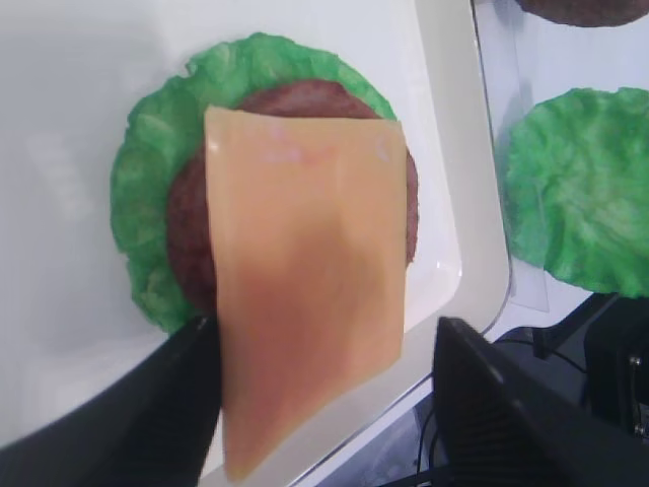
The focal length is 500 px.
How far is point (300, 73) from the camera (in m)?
0.17
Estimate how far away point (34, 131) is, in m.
0.15
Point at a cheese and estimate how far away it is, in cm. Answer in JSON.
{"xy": [307, 192], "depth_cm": 13.3}
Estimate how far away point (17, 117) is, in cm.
14.9
